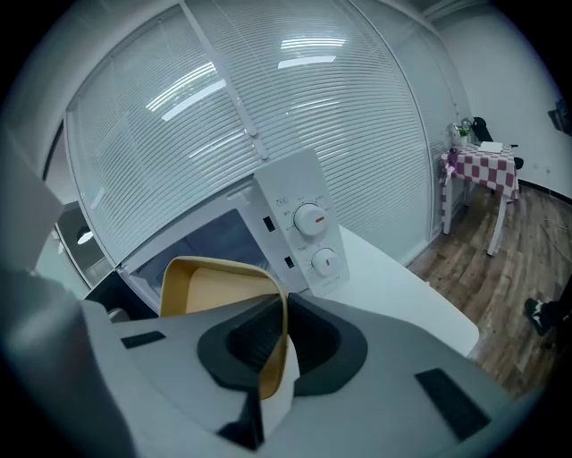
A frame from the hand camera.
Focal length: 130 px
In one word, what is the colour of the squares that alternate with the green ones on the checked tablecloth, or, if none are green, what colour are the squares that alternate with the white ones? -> Purple.
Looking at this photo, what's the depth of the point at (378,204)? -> roughly 62.5 cm
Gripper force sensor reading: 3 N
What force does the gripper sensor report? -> It reports 3 N.
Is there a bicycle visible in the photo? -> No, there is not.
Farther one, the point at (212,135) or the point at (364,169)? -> the point at (364,169)
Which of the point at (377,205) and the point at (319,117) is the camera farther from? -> the point at (377,205)
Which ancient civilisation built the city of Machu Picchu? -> Machu Picchu was built by the Inca civilisation.
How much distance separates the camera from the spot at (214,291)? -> roughly 14.3 cm
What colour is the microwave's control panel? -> It is white.
